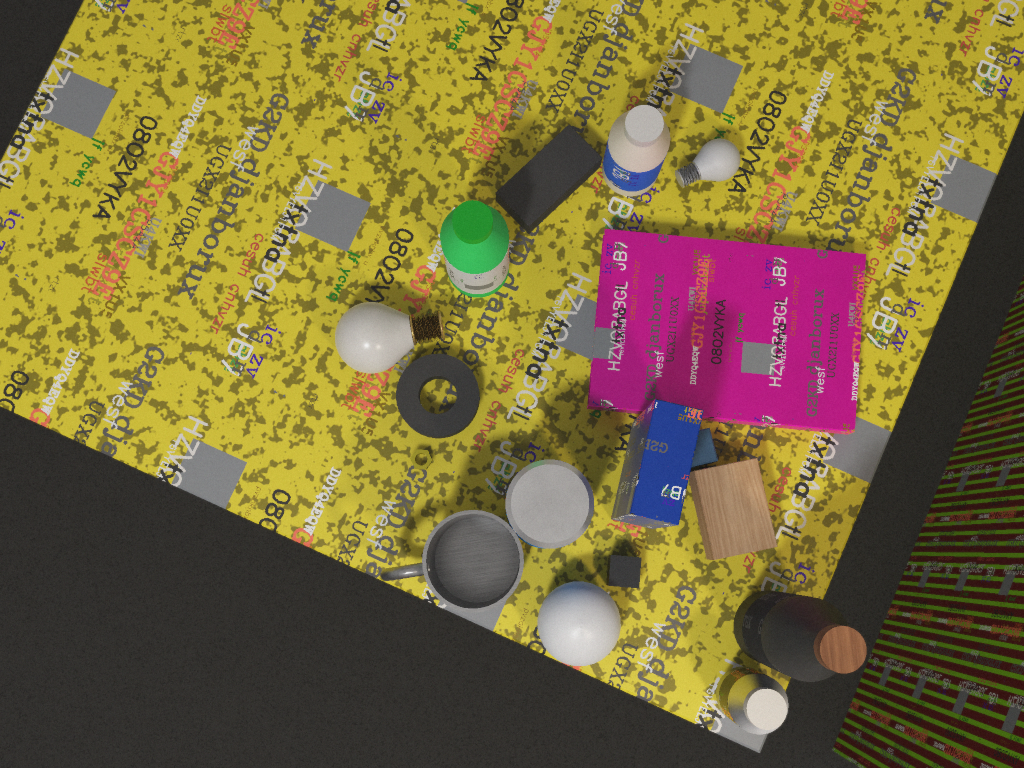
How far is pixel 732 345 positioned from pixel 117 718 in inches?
50.63

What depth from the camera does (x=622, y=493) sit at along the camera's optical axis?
3.218 feet

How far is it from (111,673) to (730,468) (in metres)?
1.256

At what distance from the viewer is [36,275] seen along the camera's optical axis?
106.9cm

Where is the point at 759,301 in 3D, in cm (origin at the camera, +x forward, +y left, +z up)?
(104.3, -20.7, 6.9)

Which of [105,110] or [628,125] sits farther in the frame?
[105,110]

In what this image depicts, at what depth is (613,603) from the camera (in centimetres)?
98.8

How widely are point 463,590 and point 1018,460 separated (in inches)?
37.68

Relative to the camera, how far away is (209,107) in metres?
1.088

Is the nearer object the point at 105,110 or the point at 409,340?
the point at 409,340

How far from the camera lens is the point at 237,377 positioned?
3.468ft

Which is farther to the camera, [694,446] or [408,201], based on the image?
[408,201]

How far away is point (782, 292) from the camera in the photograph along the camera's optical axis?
104.4cm

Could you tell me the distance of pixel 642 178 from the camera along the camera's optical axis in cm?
102.7

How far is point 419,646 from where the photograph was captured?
6.282ft

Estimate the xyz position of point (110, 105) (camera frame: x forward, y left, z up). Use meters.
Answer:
(1.088, 0.350, 0.243)

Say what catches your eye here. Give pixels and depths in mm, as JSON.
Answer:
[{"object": "ball", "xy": [579, 623], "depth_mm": 965}, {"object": "block", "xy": [732, 509], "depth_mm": 1003}]

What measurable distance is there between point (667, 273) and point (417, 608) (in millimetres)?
1018
